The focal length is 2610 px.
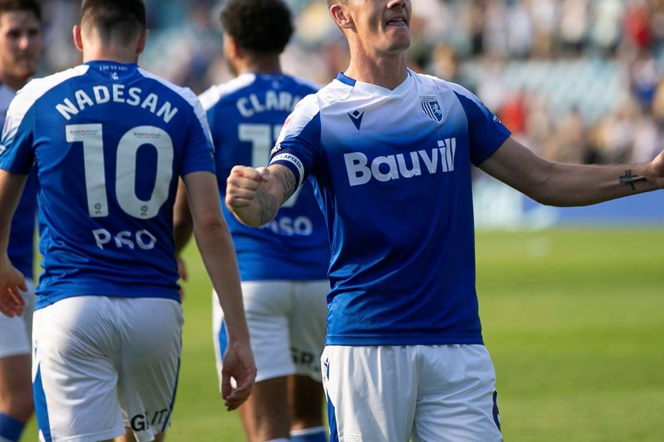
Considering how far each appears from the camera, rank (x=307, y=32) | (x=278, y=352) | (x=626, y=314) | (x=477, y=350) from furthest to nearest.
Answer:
(x=307, y=32), (x=626, y=314), (x=278, y=352), (x=477, y=350)

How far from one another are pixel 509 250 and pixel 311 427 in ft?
101

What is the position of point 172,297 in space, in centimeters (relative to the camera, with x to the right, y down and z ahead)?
(-62, 30, 1014)

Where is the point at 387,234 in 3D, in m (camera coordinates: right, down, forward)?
(0.20, 0.05, 9.13)

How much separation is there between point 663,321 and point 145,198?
62.0ft

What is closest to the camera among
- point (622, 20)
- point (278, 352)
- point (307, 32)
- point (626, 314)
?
point (278, 352)

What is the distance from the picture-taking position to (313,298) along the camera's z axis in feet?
42.2

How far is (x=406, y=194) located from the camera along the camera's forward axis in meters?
9.15

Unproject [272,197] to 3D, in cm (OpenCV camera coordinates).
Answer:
(-19, -8, 847)

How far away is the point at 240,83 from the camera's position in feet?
42.7

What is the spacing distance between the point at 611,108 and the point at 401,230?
4504cm

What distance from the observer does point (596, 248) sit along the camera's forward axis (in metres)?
43.7

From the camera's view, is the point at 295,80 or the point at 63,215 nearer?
the point at 63,215

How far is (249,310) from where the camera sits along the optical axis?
1273cm

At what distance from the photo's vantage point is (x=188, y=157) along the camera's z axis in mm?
10065

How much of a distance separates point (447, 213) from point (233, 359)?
1.12 meters

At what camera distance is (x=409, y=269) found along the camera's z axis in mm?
9128

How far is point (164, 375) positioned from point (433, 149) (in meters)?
1.59

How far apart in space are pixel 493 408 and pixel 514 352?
16.1m

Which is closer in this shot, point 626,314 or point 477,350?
point 477,350

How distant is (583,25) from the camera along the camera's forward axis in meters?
56.0

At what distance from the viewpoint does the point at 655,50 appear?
53808 mm

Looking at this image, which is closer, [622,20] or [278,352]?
[278,352]
